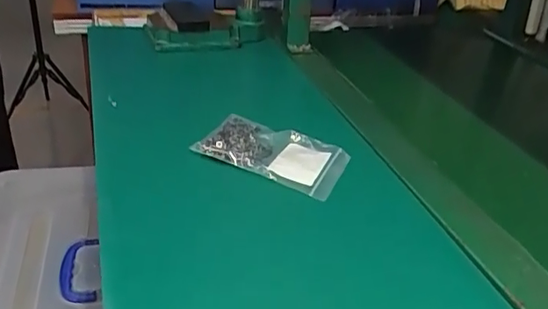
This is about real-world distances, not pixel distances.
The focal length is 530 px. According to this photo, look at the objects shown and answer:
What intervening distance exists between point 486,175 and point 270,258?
1.902ft

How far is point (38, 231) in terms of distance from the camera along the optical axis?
981 mm

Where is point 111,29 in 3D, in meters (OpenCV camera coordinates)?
(-0.286, -0.220, 0.924)

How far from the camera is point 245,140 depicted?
0.57 meters

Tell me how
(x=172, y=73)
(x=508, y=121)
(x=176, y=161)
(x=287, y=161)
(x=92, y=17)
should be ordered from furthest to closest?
(x=508, y=121), (x=176, y=161), (x=92, y=17), (x=172, y=73), (x=287, y=161)

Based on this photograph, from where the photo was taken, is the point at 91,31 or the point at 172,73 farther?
the point at 91,31

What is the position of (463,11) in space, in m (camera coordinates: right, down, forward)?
(0.417, -0.315, 1.161)

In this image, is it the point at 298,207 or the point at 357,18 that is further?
the point at 357,18

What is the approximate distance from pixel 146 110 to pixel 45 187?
11.89 inches

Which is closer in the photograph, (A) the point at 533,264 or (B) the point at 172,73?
(A) the point at 533,264

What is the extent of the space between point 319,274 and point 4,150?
42.96 inches

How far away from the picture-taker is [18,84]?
2075mm

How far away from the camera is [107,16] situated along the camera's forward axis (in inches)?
37.04

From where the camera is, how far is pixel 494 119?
4.041 feet

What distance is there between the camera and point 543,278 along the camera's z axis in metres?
0.41

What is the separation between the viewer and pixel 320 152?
0.58 meters

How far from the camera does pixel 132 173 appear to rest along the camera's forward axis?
41.84 inches

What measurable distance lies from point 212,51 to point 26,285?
1.630 ft

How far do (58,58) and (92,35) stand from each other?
3.408 ft

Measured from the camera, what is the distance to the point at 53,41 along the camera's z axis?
1.88 m

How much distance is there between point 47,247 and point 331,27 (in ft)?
2.29

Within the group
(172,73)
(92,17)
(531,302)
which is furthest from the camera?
(92,17)

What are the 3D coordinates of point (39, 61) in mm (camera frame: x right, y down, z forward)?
(-894, -357, 2011)
